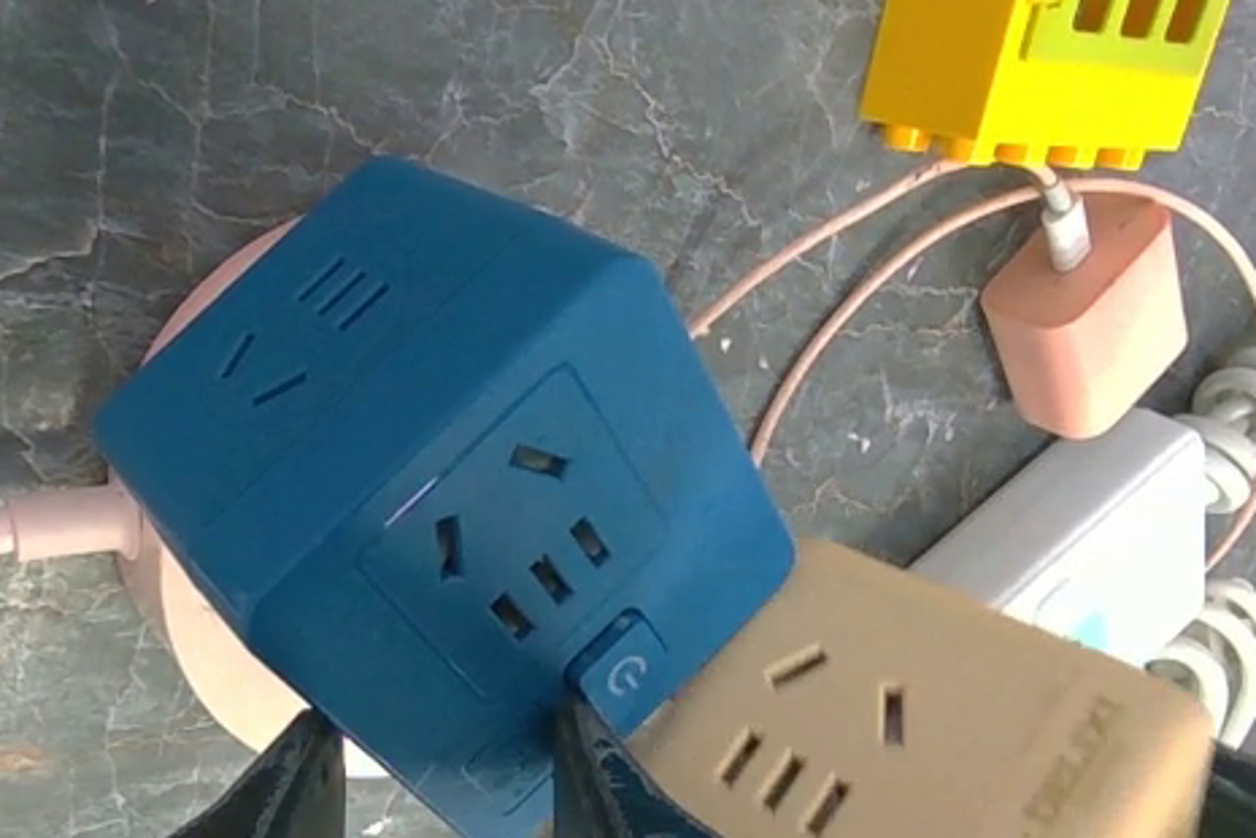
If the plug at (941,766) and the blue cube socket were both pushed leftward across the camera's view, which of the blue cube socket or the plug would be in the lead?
the blue cube socket

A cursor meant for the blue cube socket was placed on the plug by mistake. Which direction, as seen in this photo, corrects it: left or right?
left

